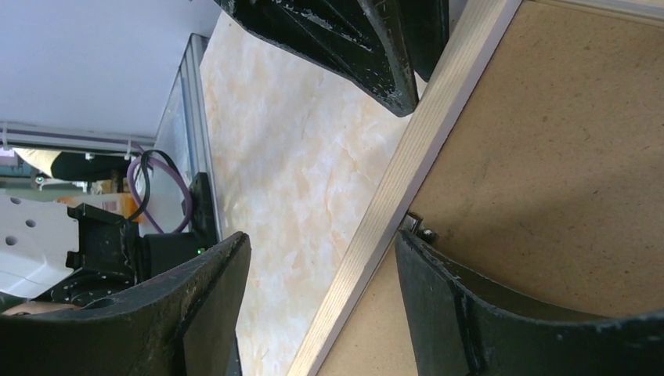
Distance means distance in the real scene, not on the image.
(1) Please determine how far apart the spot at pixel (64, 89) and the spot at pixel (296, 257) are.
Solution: About 50.7 centimetres.
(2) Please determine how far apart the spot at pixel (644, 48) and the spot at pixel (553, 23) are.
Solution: About 2.5 centimetres.
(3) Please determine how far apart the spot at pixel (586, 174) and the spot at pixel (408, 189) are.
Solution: About 6.1 centimetres.
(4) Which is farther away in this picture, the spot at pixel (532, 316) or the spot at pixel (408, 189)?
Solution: The spot at pixel (408, 189).
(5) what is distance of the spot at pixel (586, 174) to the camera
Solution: About 9.7 centimetres.
